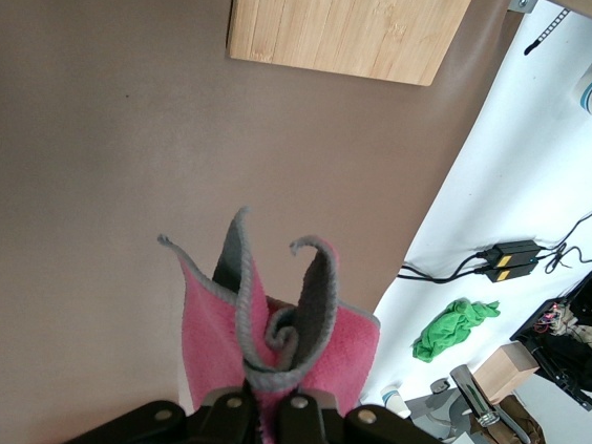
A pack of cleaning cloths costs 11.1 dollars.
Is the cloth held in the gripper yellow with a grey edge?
No, the cloth in the gripper is pink with a grey edge.
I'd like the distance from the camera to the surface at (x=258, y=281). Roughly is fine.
~17 cm
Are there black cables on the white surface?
Yes, there are.
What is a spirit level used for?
A spirit level is used to check whether a surface is perfectly horizontal or vertical.
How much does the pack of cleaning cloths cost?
The pack of cleaning cloths costs 11.1 dollars.
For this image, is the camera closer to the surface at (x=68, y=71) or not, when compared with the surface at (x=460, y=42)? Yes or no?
Yes
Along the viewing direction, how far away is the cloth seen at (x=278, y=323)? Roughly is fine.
~17 cm
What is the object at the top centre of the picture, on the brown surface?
A light wooden board
